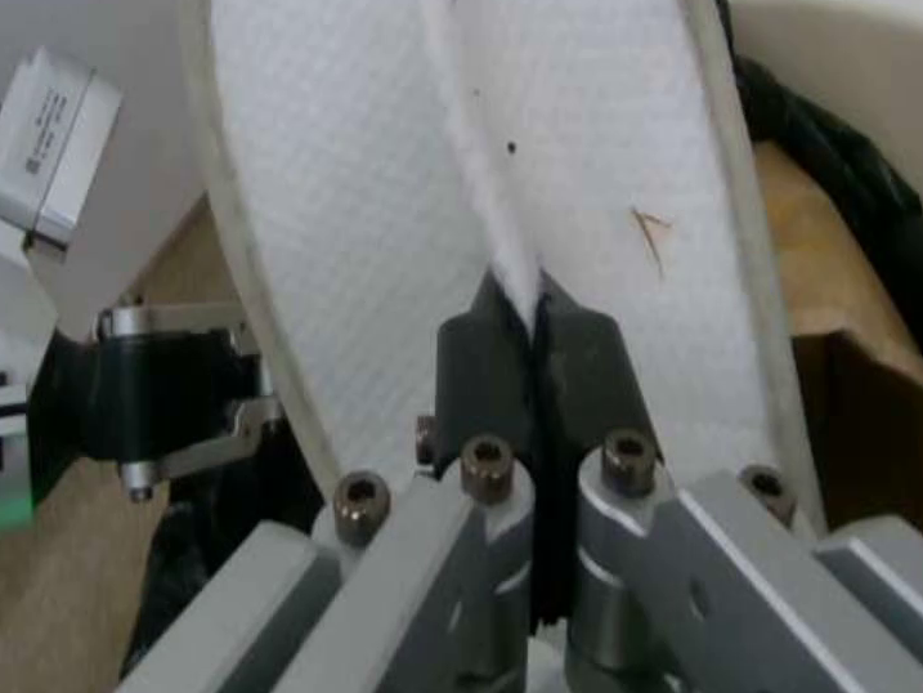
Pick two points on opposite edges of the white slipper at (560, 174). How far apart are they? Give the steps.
True size ≈ 12.0 cm
Opposite edges: (221, 239), (746, 139)
Apparent size = √((746 - 221)² + (239 - 139)²) = 534 px
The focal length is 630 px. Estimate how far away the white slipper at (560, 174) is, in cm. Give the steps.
Distance = focal length · true size / apparent size = 630 · 12.0 / 534 = 14.2 cm
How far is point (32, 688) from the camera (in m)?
0.579
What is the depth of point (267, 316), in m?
0.147
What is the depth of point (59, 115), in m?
0.181
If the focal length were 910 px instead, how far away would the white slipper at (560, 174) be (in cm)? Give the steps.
Distance = focal length · true size / apparent size = 910 · 12.0 / 534 = 20.4 cm
